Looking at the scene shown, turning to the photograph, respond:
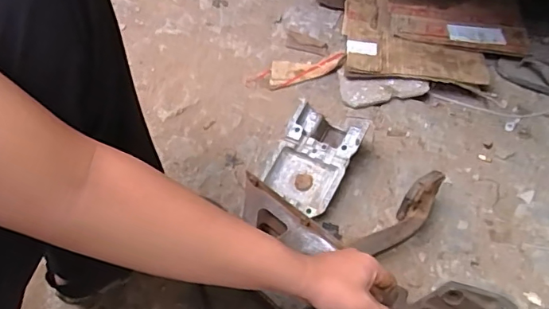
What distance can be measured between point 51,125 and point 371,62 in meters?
0.778

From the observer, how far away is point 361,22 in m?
1.127

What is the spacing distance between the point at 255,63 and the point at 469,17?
511 mm

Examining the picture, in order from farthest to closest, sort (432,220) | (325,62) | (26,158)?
(325,62) → (432,220) → (26,158)

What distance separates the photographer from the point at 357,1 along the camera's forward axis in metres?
1.198

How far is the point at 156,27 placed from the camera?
1.179 metres

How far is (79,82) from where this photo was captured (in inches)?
16.62

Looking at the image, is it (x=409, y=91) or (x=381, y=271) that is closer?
(x=381, y=271)

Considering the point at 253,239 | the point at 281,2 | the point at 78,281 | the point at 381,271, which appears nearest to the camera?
the point at 253,239

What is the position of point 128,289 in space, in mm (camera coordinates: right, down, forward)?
(-228, 210, 758)

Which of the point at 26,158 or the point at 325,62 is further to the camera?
the point at 325,62

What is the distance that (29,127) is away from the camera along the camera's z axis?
0.353 m

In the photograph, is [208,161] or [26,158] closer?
[26,158]

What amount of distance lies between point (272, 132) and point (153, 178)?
1.825 ft

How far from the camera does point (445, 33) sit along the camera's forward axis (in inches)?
43.13

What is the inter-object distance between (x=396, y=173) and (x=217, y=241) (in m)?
0.537

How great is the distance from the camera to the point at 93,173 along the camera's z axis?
16.01 inches

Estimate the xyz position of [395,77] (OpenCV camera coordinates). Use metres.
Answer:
(0.254, -0.161, 1.018)

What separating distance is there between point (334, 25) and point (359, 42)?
0.126m

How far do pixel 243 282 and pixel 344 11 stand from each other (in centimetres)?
85.9

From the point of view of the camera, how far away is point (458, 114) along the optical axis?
1.015 metres

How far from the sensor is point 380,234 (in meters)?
0.772

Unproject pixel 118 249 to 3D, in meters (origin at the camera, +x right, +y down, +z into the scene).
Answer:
(-0.139, 0.085, 0.433)
